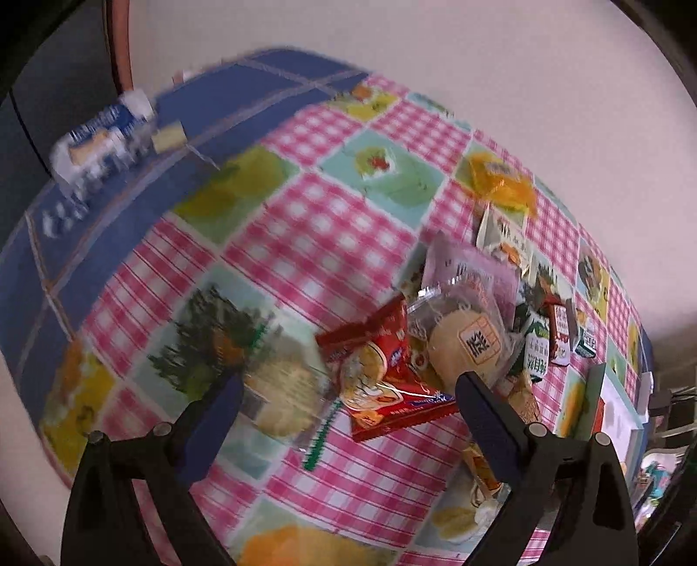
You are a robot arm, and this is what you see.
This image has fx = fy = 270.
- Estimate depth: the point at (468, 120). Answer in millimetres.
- 348 mm
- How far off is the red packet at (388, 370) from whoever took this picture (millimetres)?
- 142 mm
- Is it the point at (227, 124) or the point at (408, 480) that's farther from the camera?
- The point at (227, 124)
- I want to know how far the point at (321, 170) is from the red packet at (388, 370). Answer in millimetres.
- 204 mm
